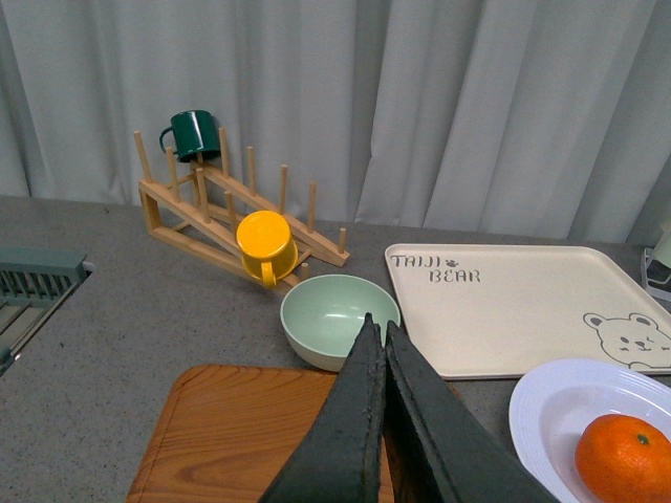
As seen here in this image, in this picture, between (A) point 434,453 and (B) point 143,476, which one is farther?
(B) point 143,476

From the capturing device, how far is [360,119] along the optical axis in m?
0.673

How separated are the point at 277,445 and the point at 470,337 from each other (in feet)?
0.912

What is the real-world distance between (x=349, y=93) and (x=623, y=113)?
1.447ft

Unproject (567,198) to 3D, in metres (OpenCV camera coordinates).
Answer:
(0.408, -0.104, 0.727)

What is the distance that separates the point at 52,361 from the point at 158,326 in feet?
0.373

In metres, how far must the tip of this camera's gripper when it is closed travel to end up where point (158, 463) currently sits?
0.346

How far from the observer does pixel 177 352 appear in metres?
0.479

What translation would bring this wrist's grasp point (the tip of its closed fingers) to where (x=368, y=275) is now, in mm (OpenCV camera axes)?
(40, 7, 530)

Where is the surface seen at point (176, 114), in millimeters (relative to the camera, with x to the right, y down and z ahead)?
(-257, -233, 676)

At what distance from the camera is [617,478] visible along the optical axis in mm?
335

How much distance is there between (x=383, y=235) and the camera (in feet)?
2.415

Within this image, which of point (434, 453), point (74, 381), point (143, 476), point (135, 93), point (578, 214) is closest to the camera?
point (434, 453)

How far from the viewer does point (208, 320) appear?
1.733 feet

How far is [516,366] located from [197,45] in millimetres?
630

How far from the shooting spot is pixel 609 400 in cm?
43.9

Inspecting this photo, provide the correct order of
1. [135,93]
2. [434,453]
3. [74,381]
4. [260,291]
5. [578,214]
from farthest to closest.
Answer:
[578,214] > [135,93] > [260,291] > [74,381] > [434,453]

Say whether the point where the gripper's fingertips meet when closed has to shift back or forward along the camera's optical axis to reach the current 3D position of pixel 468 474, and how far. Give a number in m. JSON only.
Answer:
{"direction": "back", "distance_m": 0.043}

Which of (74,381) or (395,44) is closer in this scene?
(74,381)

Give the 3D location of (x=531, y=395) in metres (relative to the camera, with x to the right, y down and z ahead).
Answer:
(0.200, 0.140, 0.423)

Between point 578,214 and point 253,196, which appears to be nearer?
point 253,196

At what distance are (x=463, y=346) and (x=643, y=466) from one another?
0.701 feet

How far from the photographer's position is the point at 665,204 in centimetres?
72.9

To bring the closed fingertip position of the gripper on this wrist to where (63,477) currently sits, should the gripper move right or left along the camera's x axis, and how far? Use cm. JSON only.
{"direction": "left", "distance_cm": 24.1}

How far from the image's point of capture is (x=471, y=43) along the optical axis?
23.76 inches

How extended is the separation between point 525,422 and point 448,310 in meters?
0.198

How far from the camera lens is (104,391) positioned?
1.406 feet
